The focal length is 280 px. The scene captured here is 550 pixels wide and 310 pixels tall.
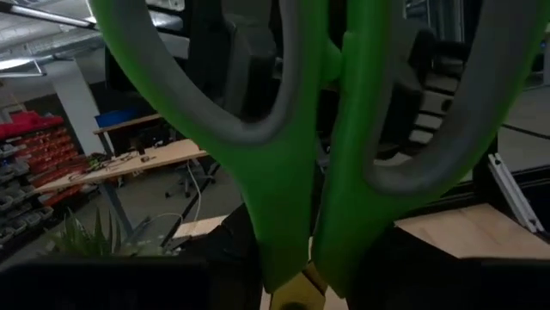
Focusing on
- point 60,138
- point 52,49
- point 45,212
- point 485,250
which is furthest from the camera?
point 52,49

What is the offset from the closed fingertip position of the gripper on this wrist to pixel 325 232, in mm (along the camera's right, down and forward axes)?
(2, 0, -38)

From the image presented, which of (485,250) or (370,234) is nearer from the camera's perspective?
(370,234)

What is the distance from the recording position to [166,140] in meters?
3.058

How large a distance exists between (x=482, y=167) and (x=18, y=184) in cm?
459.6

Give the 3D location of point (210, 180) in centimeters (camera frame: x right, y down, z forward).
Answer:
(-87.1, 30.0, 367.5)

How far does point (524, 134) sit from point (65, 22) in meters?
5.946

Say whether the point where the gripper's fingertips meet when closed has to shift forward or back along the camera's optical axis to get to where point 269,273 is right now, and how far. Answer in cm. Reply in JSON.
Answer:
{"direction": "back", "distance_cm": 3.1}

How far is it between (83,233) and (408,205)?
32.3 cm

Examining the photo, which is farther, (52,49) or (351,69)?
(52,49)

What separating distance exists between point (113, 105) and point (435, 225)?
503.0 centimetres

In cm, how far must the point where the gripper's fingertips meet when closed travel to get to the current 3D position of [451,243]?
50.9

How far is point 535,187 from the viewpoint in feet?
1.836

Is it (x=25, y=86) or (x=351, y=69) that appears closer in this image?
(x=351, y=69)

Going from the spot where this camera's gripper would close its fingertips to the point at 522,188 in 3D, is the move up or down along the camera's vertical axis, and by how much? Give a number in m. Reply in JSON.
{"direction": "down", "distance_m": 0.043}

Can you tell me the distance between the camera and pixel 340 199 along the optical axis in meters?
0.064

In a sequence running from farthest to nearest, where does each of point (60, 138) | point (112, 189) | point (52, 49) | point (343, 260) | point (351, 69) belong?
point (52, 49) > point (60, 138) > point (112, 189) > point (343, 260) > point (351, 69)

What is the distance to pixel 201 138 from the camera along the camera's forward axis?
58mm

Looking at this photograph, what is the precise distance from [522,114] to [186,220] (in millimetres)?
4049

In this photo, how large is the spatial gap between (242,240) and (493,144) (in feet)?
2.113

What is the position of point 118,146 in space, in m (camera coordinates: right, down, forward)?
(-2.269, -0.154, 3.949)

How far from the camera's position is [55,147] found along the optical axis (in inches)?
151.28

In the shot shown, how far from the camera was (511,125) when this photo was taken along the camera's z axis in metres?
3.075

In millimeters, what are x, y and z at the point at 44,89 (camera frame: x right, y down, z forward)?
(-3645, -1058, 4307)

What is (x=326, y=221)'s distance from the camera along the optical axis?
70mm

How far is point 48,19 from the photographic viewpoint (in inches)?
151.05

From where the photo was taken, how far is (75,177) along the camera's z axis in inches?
89.89
